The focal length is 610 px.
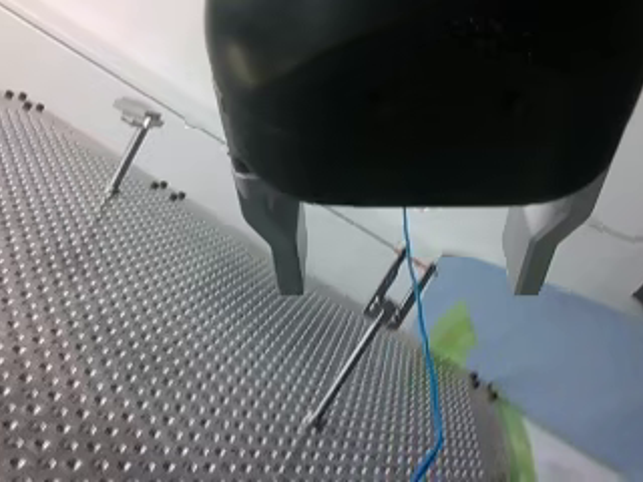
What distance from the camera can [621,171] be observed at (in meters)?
1.399

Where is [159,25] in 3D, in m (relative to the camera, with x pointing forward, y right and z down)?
(1.591, -0.405, -0.543)

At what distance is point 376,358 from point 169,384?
327mm

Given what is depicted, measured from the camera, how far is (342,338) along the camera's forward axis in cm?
72.6

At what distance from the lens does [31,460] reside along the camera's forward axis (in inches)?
12.46

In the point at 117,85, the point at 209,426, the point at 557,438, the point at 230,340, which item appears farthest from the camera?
the point at 117,85

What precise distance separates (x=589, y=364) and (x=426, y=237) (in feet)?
1.554

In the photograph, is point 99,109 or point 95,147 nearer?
point 95,147

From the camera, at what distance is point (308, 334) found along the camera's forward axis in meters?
0.677

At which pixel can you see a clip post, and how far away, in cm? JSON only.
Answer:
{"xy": [370, 334], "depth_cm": 48.4}

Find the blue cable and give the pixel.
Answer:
(424, 342)

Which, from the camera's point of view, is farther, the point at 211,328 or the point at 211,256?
the point at 211,256

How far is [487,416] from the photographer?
0.747m

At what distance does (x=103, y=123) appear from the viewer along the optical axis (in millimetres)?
1411

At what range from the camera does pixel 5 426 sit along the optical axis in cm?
33.5

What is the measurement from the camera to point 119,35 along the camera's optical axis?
1604mm

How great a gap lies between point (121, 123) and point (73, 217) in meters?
0.835

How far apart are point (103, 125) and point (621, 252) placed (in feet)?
4.057

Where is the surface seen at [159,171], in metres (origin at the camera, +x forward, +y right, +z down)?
(1.399, -0.360, -0.154)
